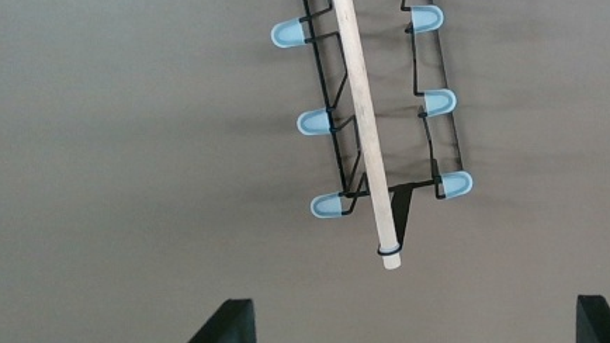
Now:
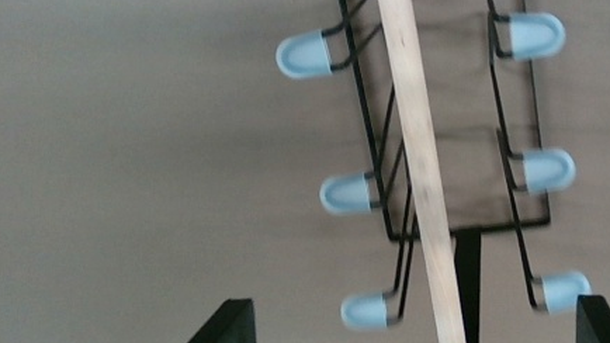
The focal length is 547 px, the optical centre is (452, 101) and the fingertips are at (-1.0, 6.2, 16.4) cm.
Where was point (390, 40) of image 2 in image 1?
[339, 18]
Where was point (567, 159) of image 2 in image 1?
[451, 94]
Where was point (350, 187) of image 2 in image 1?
[317, 117]
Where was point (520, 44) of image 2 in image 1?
[418, 24]
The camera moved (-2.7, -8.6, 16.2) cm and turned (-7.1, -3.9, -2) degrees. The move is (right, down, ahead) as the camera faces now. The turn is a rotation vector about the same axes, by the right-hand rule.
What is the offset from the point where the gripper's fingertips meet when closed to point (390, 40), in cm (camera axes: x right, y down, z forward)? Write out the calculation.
Match in image 1: (339, 18)
Lens distortion: small
Corrected for the turn = (339, 18) rotated by (7.1, 3.9, 2) degrees = (379, -55)
Parallax in y = -55 - 40 = -95 px
Pixels from centre = -55 - 101 = -156 px
Depth = (focal length * move down - pixels from centre * move ahead) / parallax = (547 * (-8.6) - (-156) * 16.2) / (-95) = (-4704.2 - (-2527.2)) / (-95) = -2177 / (-95) = 22.9 cm
Right of the camera = (x - centre x) * depth / focal length = (390 - 452) * 22.9 / 547 = -2.6 cm
Down from the camera = (y - centre y) * depth / focal length = (40 - 101) * 22.9 / 547 = -2.6 cm
Offset = (right, down, depth) - fingertips = (-2.6, -2.6, 22.9) - (-1.0, 6.2, 16.4) = (-1.6, -8.8, 6.5) cm
Would the fingertips close on that exact spot? no
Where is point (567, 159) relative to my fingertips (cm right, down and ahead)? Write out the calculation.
Match in image 1: (451, 94)
Lens distortion: small
Corrected for the turn = (451, 94) rotated by (7.1, 3.9, 2) degrees = (490, 26)
Parallax in y = 26 - 159 = -133 px
Pixels from centre = 26 - 101 = -75 px
Depth = (focal length * move down - pixels from centre * move ahead) / parallax = (547 * (-8.6) - (-75) * 16.2) / (-133) = (-4704.2 - (-1215)) / (-133) = -3489.2 / (-133) = 26.2 cm
Right of the camera = (x - centre x) * depth / focal length = (567 - 452) * 26.2 / 547 = 5.5 cm
Down from the camera = (y - centre y) * depth / focal length = (159 - 101) * 26.2 / 547 = 2.8 cm
Offset = (right, down, depth) - fingertips = (5.5, 2.8, 26.2) - (-1.0, 6.2, 16.4) = (6.5, -3.4, 9.8) cm
Would the fingertips close on that exact spot? no
